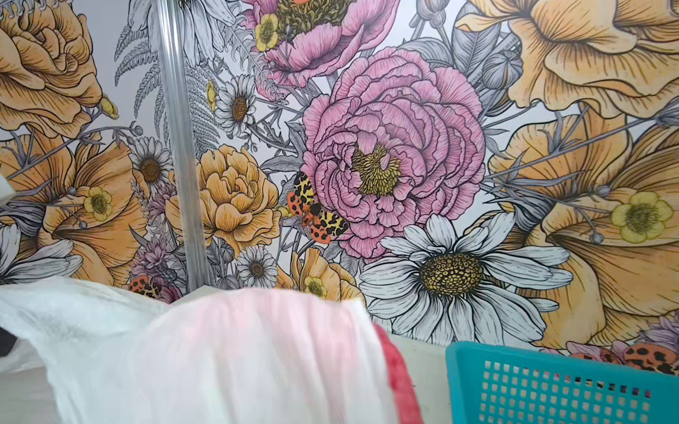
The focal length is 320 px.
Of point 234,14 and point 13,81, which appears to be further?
point 234,14

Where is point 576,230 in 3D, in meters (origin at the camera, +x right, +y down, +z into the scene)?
(0.346, 0.030, 0.531)

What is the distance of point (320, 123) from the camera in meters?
0.646

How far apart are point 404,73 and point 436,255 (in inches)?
11.78

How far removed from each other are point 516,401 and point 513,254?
22.0 centimetres

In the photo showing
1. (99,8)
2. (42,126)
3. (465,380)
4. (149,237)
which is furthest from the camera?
(149,237)

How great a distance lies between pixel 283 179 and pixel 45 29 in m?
0.470

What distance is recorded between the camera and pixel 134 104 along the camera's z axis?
25.54 inches

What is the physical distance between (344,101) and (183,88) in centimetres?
40.2

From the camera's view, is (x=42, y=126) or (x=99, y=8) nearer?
(x=42, y=126)

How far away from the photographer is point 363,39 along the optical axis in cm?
59.3

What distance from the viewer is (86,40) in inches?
21.91

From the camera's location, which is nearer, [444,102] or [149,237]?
[444,102]

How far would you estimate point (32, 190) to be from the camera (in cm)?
48.1

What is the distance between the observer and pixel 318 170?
26.13 inches

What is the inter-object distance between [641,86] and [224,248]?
2.560ft

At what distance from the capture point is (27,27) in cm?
47.4

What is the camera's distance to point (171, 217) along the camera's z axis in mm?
746

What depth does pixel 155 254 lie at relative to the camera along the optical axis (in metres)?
0.711

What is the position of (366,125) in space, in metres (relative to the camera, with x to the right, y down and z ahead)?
(0.043, -0.144, 0.615)

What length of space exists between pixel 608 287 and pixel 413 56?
0.441 metres

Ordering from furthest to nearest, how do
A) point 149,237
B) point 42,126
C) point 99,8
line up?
1. point 149,237
2. point 99,8
3. point 42,126

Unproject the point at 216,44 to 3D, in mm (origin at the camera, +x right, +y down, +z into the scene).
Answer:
(-272, -336, 697)
